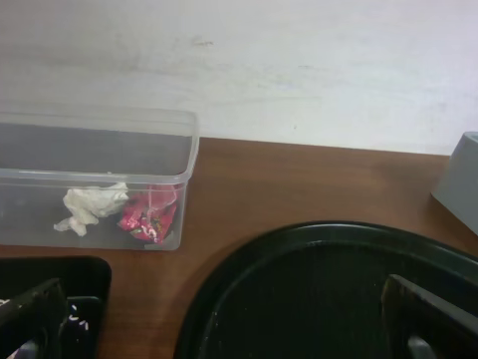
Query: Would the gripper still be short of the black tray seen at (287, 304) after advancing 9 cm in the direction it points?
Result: Yes.
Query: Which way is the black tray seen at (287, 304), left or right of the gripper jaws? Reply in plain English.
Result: It's right for the black tray seen at (287, 304).
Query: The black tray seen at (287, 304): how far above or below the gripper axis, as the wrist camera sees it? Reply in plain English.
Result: You need 16.2 cm down.
